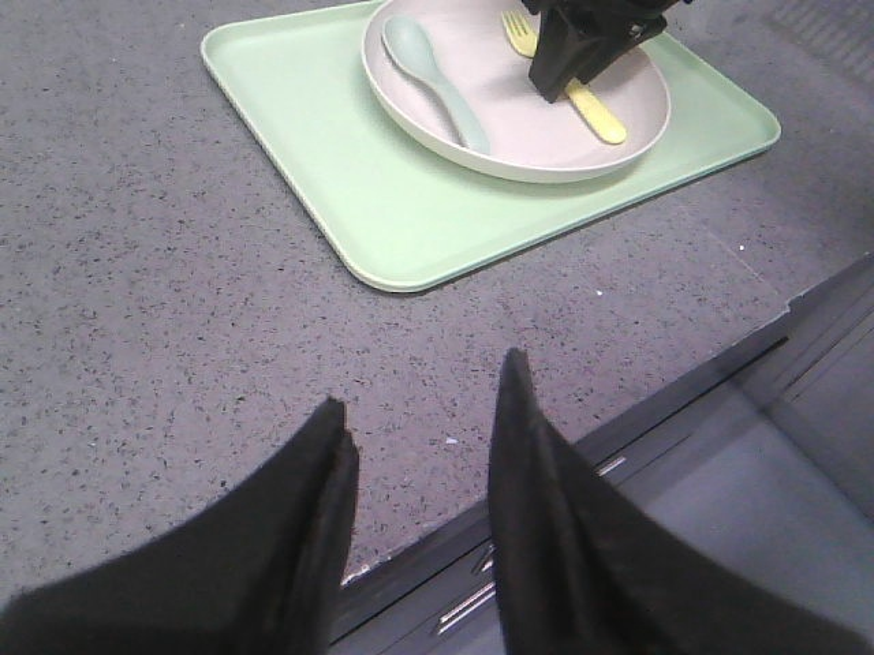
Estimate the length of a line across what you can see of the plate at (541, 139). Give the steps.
True span ≈ 21.6 cm
Edge pixels: (363, 34), (651, 145)
Apparent span = √((651 - 363)² + (145 - 34)²) = 309 px
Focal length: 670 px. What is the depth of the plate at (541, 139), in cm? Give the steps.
Depth = focal length × true span / apparent span = 670 × 21.6 / 309 = 46.8 cm
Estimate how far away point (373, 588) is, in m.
0.30
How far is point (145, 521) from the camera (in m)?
0.28
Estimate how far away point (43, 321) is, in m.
0.33
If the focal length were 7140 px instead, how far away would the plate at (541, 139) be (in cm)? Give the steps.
Depth = focal length × true span / apparent span = 7140 × 21.6 / 309 = 499.1 cm
